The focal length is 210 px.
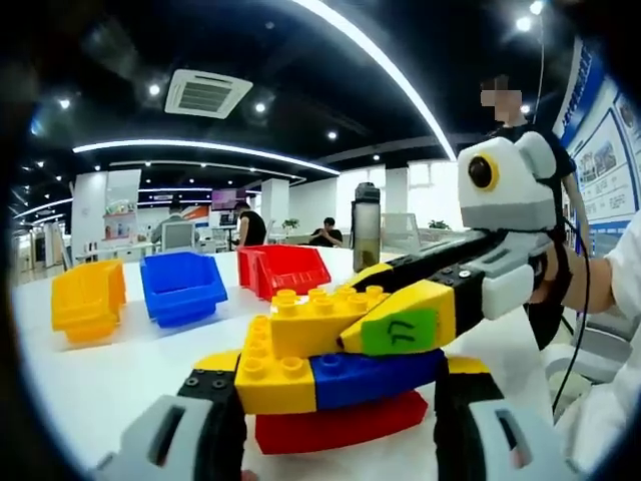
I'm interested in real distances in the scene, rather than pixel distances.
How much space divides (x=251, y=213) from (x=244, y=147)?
218.0cm

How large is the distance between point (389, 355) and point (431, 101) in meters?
3.44

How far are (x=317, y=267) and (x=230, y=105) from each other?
2.65 meters

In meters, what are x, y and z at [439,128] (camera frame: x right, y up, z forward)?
(1.704, 2.078, 2.671)

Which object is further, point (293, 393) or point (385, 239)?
point (385, 239)

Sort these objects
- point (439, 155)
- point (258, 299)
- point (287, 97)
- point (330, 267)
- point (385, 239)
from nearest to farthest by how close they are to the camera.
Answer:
point (258, 299), point (330, 267), point (385, 239), point (287, 97), point (439, 155)

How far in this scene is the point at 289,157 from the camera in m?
4.32

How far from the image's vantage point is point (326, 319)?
0.279 ft

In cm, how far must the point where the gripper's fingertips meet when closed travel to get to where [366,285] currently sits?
4.2

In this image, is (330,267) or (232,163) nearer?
(330,267)

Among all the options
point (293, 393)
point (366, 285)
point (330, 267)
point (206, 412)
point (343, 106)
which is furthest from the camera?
point (343, 106)

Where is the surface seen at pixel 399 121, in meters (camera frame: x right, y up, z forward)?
(1.143, 2.379, 3.060)

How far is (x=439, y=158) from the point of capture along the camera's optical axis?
168.44 inches

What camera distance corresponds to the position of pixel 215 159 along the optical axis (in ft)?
13.10

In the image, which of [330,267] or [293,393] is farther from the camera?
[330,267]

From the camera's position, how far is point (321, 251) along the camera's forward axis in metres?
1.07

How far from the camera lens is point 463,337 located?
20.1cm

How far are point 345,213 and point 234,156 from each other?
3.18 m

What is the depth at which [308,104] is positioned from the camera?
8.419 feet

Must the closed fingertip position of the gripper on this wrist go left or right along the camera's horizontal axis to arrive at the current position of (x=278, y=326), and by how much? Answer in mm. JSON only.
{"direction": "left", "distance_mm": 21}

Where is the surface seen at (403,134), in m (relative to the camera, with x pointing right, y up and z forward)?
(1.366, 2.419, 3.545)

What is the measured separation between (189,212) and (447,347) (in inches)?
275.63

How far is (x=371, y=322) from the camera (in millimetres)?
79

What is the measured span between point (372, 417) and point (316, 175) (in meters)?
6.06

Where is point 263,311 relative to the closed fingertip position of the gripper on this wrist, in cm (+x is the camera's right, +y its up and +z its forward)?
(-9.9, -2.8, 16.2)

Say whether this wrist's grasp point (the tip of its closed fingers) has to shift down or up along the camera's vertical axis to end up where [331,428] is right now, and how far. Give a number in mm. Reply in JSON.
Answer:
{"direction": "down", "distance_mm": 39}

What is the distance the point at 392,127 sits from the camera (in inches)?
130.04
